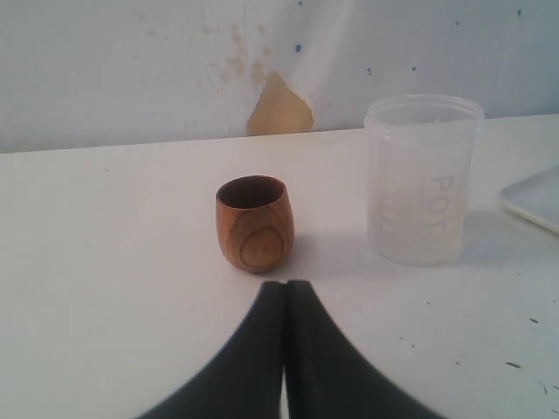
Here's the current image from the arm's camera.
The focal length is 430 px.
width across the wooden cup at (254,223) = 69 mm
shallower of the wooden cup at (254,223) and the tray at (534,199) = the wooden cup
